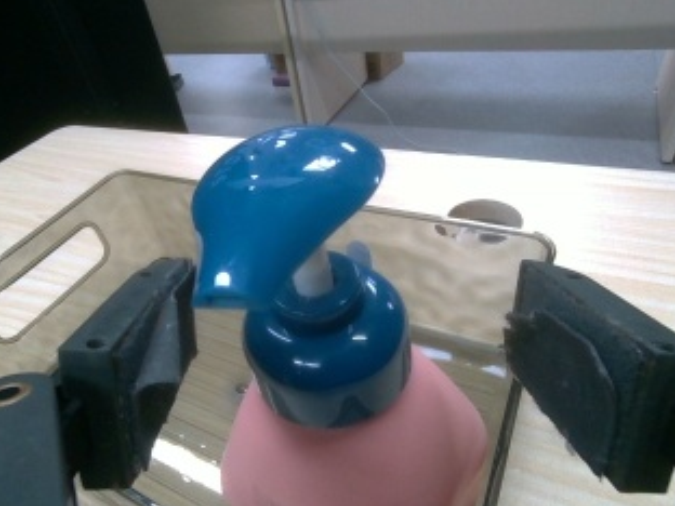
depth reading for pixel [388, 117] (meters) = 1.946
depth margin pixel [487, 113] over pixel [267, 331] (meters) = 1.767
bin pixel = [14, 280]
